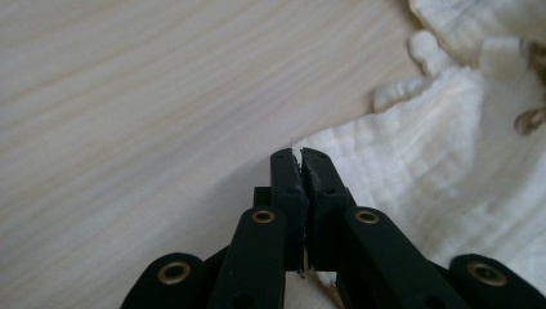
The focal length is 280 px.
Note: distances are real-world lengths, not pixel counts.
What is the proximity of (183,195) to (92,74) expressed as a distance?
0.083 m

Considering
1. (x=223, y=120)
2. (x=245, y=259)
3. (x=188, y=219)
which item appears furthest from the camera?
(x=223, y=120)

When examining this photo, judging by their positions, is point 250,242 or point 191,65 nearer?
point 250,242

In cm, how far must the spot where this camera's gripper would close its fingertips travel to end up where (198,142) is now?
5.0

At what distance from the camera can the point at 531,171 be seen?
0.135 metres

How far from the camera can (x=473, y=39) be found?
0.577ft

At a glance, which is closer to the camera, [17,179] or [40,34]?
[17,179]

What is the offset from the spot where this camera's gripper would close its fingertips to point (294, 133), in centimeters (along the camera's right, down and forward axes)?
(0.1, -1.8, 2.6)

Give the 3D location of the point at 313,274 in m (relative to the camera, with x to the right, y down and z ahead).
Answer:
(0.016, 0.046, 0.107)

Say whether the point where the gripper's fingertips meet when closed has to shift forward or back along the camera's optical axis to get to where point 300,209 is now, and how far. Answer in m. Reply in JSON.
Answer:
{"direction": "back", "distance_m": 0.036}

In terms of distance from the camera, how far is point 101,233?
0.366 feet

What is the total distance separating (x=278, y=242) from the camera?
6.2cm

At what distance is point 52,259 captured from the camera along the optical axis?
0.349 ft

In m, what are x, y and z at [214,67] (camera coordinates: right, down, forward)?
(-0.032, -0.047, 0.152)

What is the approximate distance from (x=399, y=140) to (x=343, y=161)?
0.035m

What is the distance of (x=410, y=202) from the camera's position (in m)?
0.130

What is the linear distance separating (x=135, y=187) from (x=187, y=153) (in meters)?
0.026

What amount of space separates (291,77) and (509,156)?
0.120 m

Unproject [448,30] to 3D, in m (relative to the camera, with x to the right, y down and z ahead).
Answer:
(0.113, -0.080, 0.179)

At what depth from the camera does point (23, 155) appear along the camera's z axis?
122mm

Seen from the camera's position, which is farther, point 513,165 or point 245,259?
point 513,165

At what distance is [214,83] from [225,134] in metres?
0.032

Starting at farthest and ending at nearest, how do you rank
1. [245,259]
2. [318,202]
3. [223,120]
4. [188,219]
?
[223,120] → [188,219] → [318,202] → [245,259]

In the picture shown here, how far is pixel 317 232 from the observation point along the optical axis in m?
0.078

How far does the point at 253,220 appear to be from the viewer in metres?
0.070

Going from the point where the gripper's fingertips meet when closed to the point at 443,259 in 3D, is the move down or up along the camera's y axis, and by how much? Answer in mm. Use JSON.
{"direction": "down", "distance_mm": 29}
